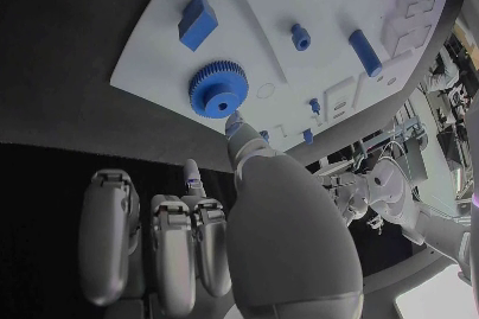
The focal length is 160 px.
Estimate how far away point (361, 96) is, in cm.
22.1
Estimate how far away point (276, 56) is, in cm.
11.8
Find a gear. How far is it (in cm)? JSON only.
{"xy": [216, 87], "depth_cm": 13.3}
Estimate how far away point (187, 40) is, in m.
0.077
